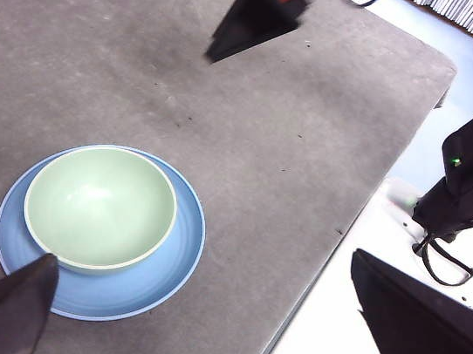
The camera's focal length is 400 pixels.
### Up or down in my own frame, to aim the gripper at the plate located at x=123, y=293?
For pointing at the plate located at x=123, y=293, the required vertical shift in gripper coordinates is down.

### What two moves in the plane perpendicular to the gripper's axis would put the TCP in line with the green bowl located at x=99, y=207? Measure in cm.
It's 11.5 centimetres to the left and 11.9 centimetres down in the gripper's frame.

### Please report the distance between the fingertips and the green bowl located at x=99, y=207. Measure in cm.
32.4 centimetres from the fingertips.

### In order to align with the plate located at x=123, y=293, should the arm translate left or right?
Going by the photo, left.

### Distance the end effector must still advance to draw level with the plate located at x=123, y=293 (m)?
Estimated 0.204 metres.

